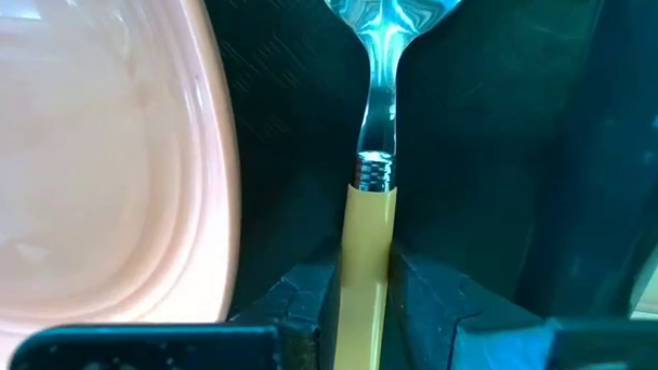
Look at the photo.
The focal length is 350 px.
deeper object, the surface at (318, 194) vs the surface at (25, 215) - The surface at (25, 215)
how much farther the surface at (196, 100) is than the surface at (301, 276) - 2.6 centimeters
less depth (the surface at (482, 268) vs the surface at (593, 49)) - The surface at (593, 49)
